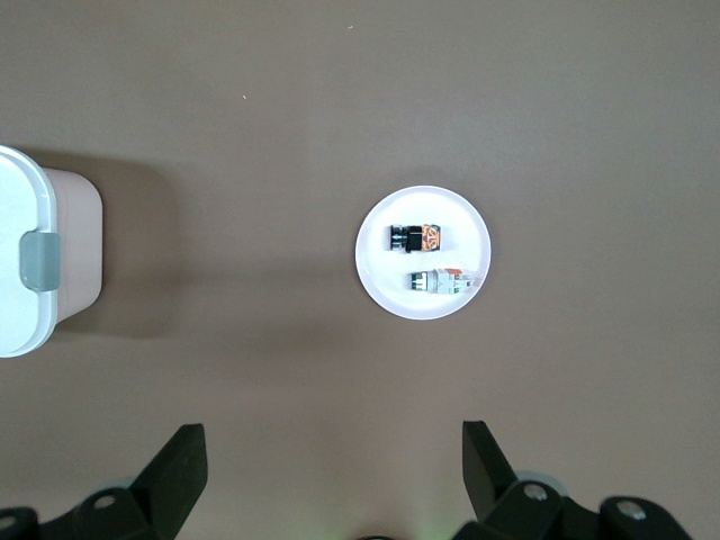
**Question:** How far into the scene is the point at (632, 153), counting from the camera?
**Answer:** I'd say 581 mm.

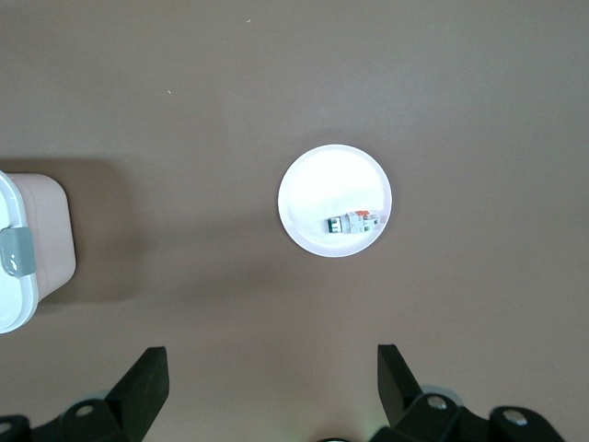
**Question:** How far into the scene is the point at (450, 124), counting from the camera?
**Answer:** I'd say 569 mm.

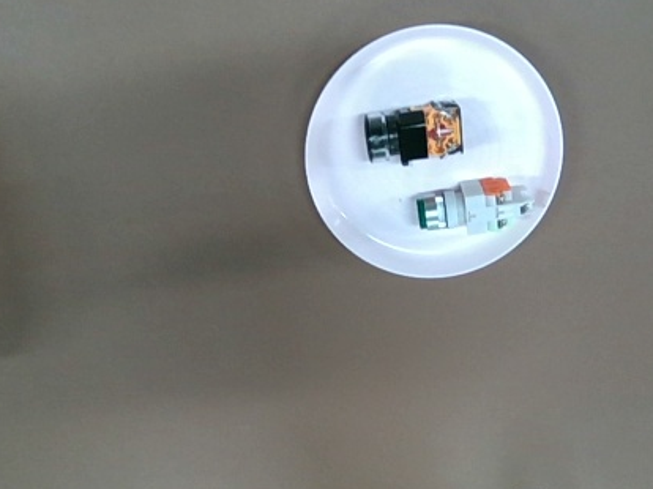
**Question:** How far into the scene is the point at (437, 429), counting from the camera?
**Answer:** I'd say 550 mm.

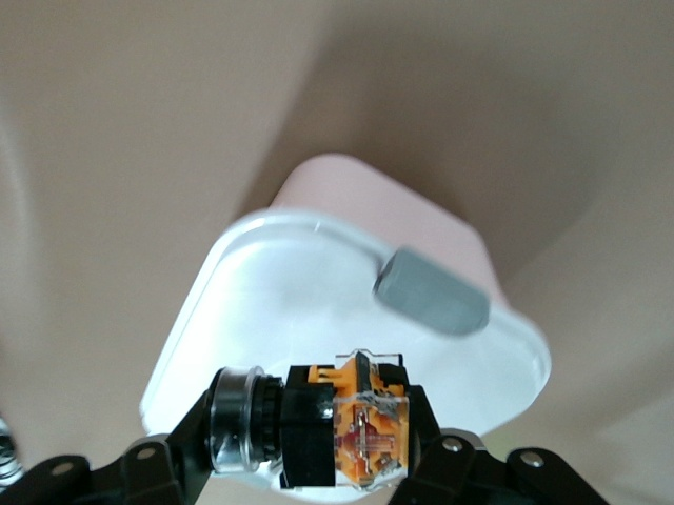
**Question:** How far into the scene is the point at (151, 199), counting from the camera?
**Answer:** I'd say 397 mm.

